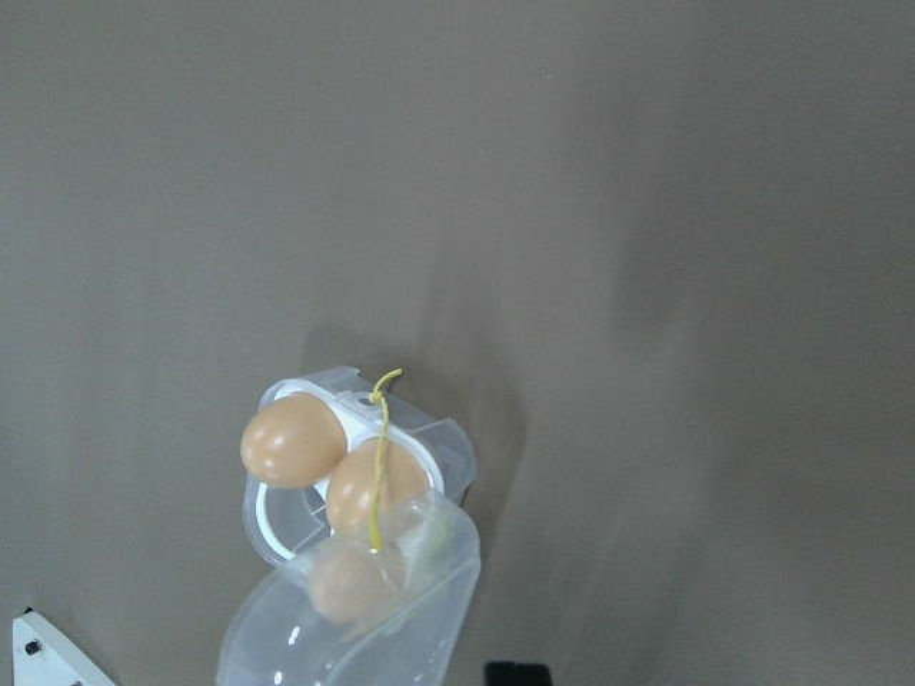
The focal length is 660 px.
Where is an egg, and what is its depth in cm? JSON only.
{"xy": [293, 442], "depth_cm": 28.3}
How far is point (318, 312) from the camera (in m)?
0.330
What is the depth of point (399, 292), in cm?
30.2
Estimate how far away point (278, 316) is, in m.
0.346
